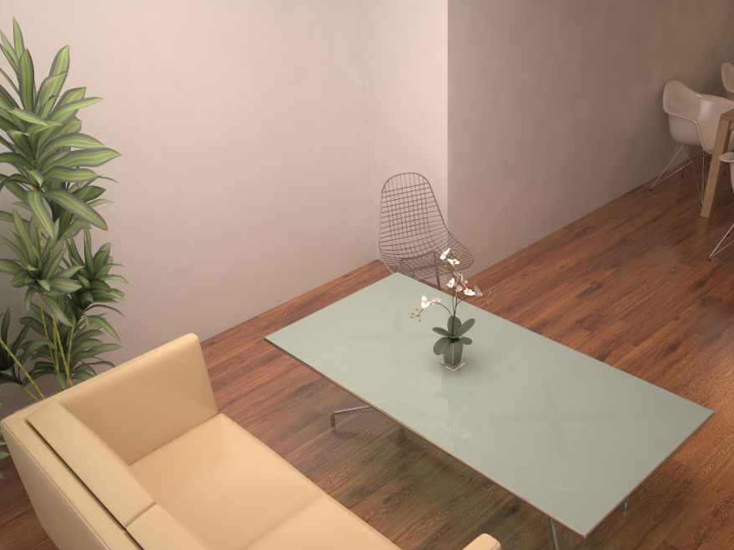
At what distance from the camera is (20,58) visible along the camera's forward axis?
276 cm

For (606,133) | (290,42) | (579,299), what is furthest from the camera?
(606,133)

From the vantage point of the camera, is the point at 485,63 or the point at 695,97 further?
the point at 695,97

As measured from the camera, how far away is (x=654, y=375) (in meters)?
4.12

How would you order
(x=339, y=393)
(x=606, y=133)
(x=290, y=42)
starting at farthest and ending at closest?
(x=606, y=133)
(x=290, y=42)
(x=339, y=393)

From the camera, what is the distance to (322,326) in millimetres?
3732

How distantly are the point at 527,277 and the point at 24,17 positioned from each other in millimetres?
3408

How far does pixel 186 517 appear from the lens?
9.24 ft

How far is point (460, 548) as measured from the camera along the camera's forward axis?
122 inches

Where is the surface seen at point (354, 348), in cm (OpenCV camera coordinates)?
(-6, 36, 353)

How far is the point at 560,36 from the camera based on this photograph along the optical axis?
5.11 meters

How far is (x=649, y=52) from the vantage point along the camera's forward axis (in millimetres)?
5968

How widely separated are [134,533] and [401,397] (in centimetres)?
131

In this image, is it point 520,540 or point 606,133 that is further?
point 606,133

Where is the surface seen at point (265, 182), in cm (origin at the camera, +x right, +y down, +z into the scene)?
(-63, -57, 469)

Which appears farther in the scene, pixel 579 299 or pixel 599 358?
pixel 579 299

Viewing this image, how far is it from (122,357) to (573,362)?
103 inches

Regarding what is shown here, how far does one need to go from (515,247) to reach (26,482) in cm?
378

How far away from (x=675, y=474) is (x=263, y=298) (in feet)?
9.12

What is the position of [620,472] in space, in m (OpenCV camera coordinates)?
(0.95, 0.74, 2.68)

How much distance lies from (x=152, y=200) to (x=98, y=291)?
2.98 ft

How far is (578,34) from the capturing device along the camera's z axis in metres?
5.24

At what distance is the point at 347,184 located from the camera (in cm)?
517
